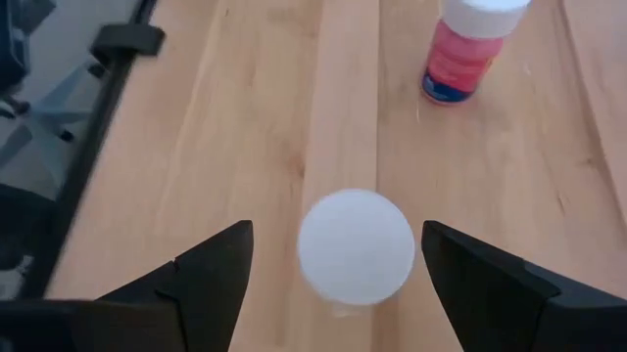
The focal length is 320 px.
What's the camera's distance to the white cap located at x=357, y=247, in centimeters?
12.1 cm

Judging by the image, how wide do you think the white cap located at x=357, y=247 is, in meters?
0.045 m

